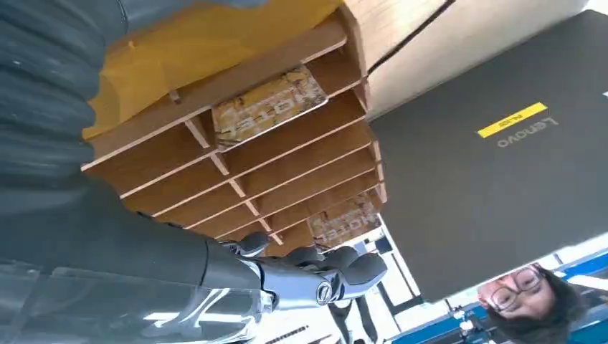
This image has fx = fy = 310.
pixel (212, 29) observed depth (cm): 17
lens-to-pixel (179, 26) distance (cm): 17
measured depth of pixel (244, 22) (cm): 17
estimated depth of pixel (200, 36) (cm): 17
